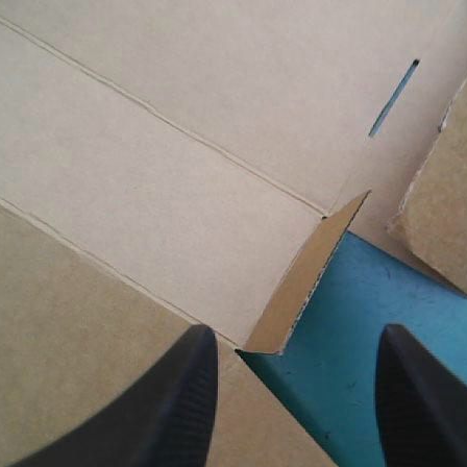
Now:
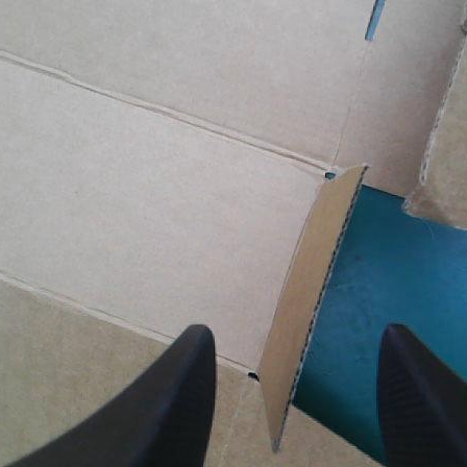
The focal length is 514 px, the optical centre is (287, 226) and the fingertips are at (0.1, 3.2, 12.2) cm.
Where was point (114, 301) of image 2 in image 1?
[141, 273]
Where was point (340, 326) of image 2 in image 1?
[307, 336]
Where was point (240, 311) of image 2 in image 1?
[238, 300]
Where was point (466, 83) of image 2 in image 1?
[435, 160]
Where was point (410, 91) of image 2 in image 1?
[391, 174]
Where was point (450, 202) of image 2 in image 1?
[413, 233]
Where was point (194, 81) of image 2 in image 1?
[244, 134]
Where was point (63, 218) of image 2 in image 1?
[119, 203]
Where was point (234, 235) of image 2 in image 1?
[247, 244]
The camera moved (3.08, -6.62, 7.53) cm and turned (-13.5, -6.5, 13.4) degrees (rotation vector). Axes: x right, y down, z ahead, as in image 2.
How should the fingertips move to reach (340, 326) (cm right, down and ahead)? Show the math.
In image 1: (307, 336)
Lens distortion: small
With the camera's turn undone = (307, 336) rotated by (13.5, 6.5, -13.4) degrees = (375, 200)
Shift in y = 200 - 326 = -126 px
Pixels from centre = 200 - 226 = -26 px
Depth = (focal length * move down - pixels from centre * move ahead) / shift = (514 * (-6.62) - (-26) * 7.53) / (-126) = (-3402.68 - (-195.78)) / (-126) = -3206.9 / (-126) = 25.5 cm
Right of the camera = (x - centre x) * depth / focal length = (340 - 287) * 25.5 / 514 = 2.6 cm
Down from the camera = (y - centre y) * depth / focal length = (326 - 226) * 25.5 / 514 = 5.0 cm
Offset = (right, down, depth) - fingertips = (2.6, 5.0, 25.5) - (0.1, 3.2, 12.2) = (2.5, 1.8, 13.3) cm
If I closed now, would that point be between the fingertips? no
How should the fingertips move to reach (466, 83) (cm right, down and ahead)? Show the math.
In image 1: (435, 160)
Lens distortion: small
With the camera's turn undone = (435, 160) rotated by (13.5, 6.5, -13.4) degrees = (476, -19)
Shift in y = -19 - 83 = -102 px
Pixels from centre = -19 - 226 = -245 px
Depth = (focal length * move down - pixels from centre * move ahead) / shift = (514 * (-6.62) - (-245) * 7.53) / (-102) = (-3402.68 - (-1844.85)) / (-102) = -1557.83 / (-102) = 15.3 cm
Right of the camera = (x - centre x) * depth / focal length = (466 - 287) * 15.3 / 514 = 5.3 cm
Down from the camera = (y - centre y) * depth / focal length = (83 - 226) * 15.3 / 514 = -4.3 cm
Offset = (right, down, depth) - fingertips = (5.3, -4.3, 15.3) - (0.1, 3.2, 12.2) = (5.2, -7.5, 3.1) cm
If I closed now, would that point be between the fingertips? no
